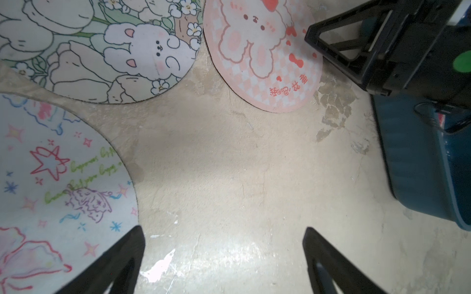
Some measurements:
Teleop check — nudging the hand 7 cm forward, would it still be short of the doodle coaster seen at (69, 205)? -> no
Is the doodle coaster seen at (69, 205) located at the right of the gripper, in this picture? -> no
